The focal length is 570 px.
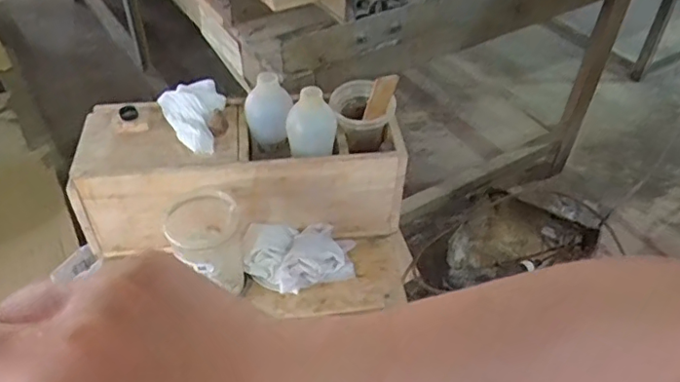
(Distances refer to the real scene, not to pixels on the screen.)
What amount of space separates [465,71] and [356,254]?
1230 millimetres

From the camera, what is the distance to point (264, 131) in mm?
923

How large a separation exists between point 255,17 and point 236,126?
307mm

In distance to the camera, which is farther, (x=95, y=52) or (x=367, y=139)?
(x=95, y=52)

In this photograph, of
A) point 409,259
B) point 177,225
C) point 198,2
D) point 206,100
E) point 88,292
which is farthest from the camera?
point 409,259

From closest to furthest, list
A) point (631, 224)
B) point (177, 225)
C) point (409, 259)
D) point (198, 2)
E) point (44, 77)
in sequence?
point (177, 225), point (198, 2), point (409, 259), point (631, 224), point (44, 77)

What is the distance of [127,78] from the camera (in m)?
2.064

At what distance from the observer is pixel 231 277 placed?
85.9 centimetres

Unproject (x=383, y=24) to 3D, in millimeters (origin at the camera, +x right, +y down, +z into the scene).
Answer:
(79, -304, 1041)

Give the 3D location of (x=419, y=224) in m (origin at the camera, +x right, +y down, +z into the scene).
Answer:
(0.244, 0.103, 1.746)

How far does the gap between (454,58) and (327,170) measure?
1.278 meters

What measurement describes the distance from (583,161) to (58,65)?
2.000 m

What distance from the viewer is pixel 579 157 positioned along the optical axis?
6.711 ft

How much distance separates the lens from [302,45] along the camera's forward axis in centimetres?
98.3

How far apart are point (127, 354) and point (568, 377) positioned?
6.09 inches

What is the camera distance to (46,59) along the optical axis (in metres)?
2.212

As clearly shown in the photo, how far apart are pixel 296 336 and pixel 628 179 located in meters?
2.376

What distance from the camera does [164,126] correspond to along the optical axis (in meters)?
0.932

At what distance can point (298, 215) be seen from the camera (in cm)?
96.1

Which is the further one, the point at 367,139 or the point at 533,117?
the point at 533,117

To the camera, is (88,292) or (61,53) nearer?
(88,292)

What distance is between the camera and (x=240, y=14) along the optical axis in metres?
1.112

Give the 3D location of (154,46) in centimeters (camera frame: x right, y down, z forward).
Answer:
(-76.8, -59.9, 235.2)
